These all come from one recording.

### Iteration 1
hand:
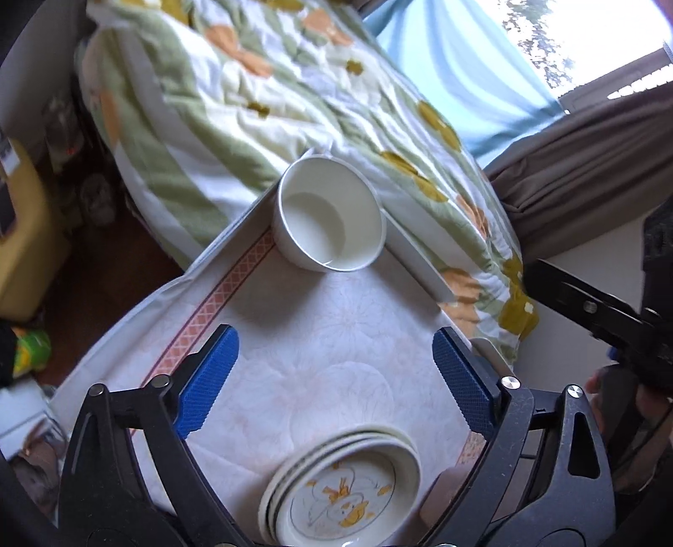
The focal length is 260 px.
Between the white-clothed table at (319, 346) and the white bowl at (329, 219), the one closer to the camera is the white-clothed table.
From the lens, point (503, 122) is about 1.029 meters away.
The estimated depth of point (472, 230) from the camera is 0.653 meters.
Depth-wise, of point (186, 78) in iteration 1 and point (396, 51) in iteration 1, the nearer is point (186, 78) in iteration 1.
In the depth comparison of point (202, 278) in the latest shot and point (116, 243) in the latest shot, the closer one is point (202, 278) in the latest shot.

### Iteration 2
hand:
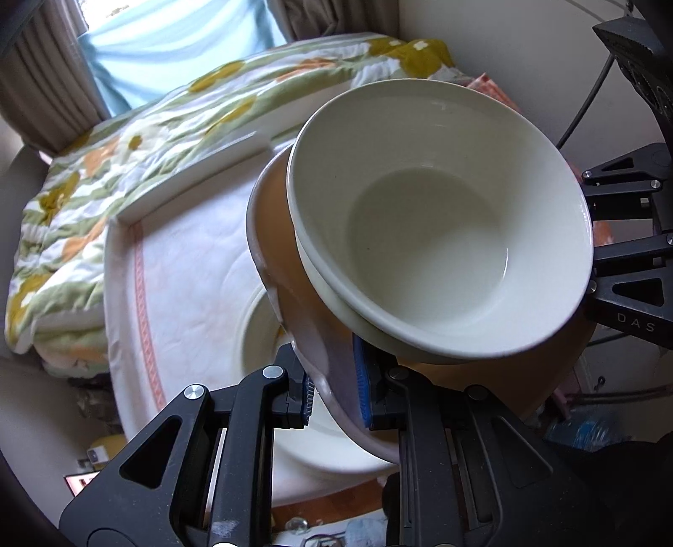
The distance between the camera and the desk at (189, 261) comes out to 0.269 meters.
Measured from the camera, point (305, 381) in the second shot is 0.080 meters away.
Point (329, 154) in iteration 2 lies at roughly 0.105 meters from the camera.
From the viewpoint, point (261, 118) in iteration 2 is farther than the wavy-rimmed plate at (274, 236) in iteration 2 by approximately 0.467 meters.
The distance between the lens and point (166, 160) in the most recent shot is 0.621 meters.
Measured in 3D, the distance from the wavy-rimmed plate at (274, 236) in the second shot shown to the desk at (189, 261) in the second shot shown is 0.227 meters.
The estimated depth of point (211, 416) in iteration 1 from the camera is 0.167 meters.
